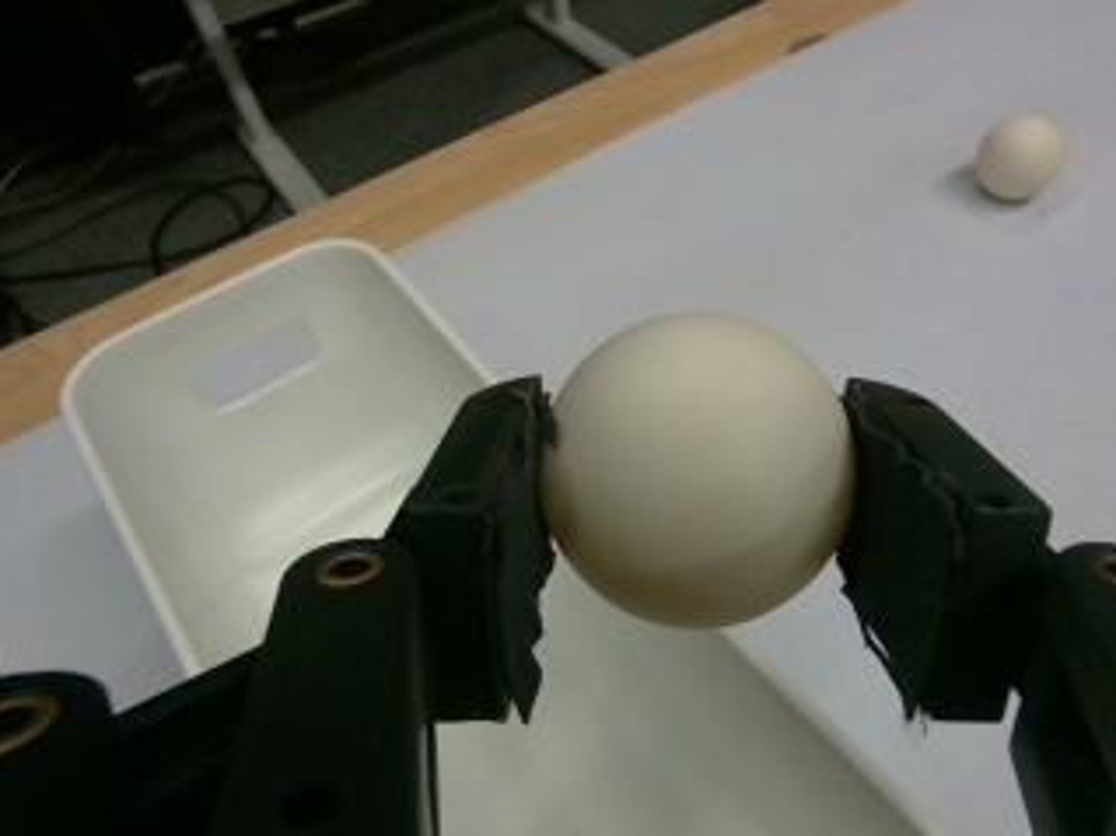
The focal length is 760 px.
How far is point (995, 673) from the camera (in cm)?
6.7
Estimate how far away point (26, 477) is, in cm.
31.5
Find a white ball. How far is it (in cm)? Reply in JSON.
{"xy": [1023, 148], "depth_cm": 36.0}
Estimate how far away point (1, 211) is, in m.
1.558
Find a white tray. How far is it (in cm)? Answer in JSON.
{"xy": [260, 411], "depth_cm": 26.6}
